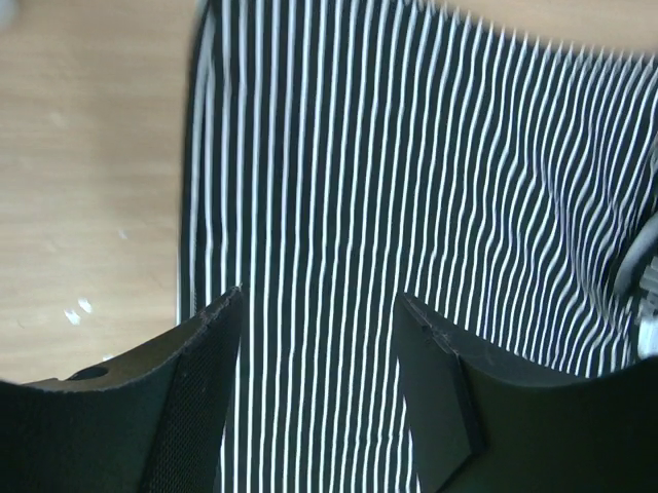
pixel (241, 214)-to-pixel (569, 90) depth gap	4 cm.
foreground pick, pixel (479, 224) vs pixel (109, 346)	Pixel (109, 346).
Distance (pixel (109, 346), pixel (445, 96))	28 cm.
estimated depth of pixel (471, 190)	30 cm.
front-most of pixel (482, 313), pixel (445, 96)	Pixel (445, 96).
